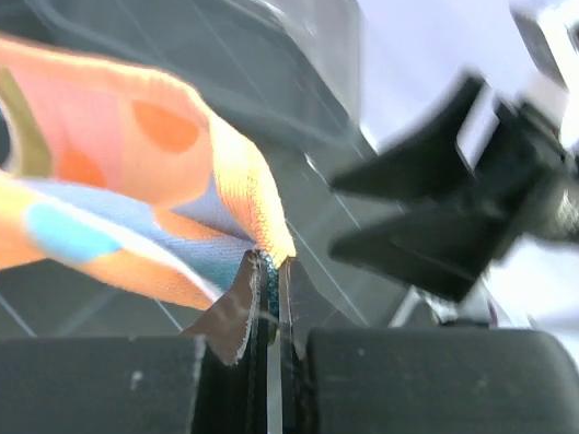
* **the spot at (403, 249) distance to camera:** 10 in.
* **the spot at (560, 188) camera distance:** 9 in.
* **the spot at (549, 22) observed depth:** 8 in.
